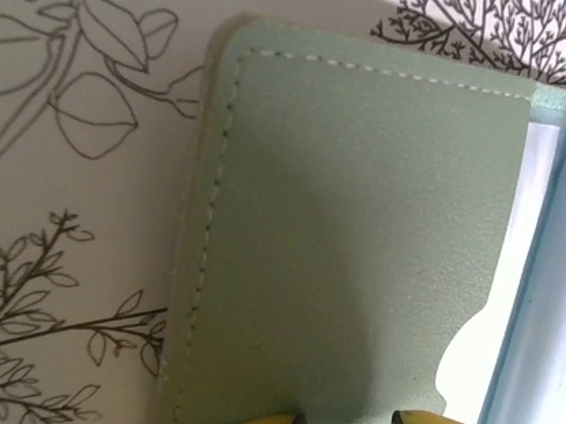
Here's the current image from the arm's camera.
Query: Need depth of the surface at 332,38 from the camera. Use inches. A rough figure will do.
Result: About 3 inches from the camera.
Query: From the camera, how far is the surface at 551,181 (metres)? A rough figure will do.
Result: 0.10 metres or so.
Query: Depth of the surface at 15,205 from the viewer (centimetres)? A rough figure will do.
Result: Around 6 centimetres.
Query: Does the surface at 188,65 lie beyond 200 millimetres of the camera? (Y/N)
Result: N
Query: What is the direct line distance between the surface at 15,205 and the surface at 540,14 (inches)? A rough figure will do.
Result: That's roughly 4 inches.
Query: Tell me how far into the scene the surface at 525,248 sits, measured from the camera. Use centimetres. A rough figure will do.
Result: Maybe 10 centimetres.
